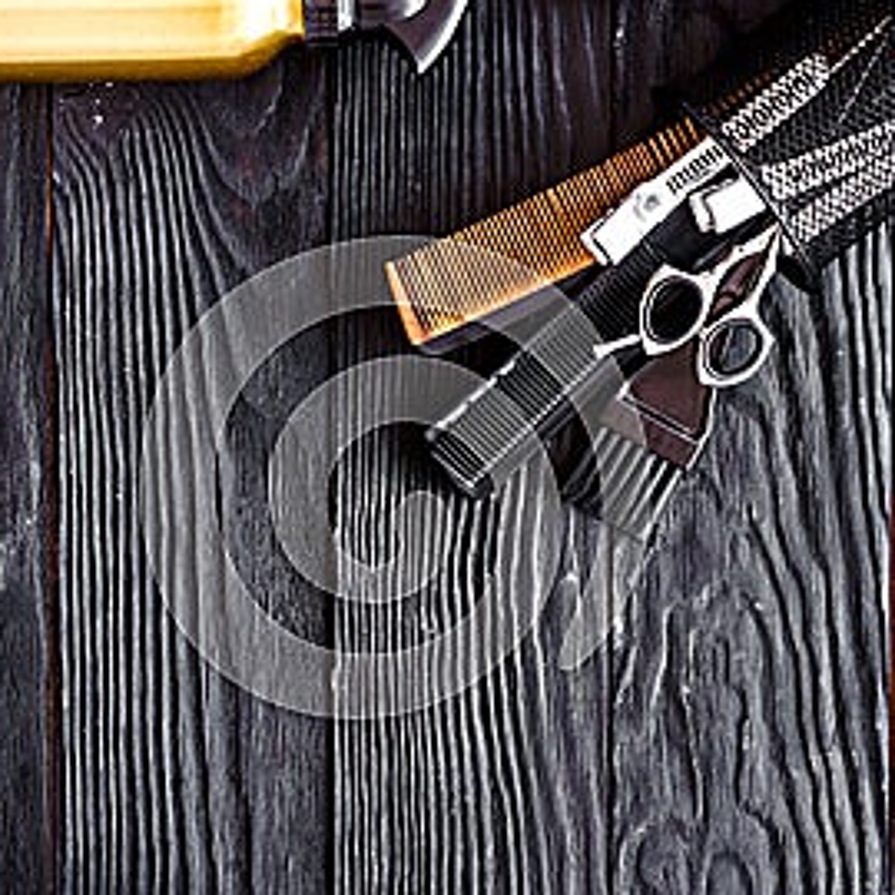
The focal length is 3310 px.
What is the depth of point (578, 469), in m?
1.076
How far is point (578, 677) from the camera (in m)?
1.095
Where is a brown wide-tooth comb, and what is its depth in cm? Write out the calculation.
Pixel: (518, 246)
Edge pixels: (402, 323), (697, 130)
Size in the image = sqrt((697 - 402)**2 + (323 - 130)**2) = 353 px
Physical size ~ 11.4 cm
Distance from the camera = focal length * physical size / size in the image = 3310 * 11.4 / 353 = 106.9 cm
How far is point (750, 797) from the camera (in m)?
1.094
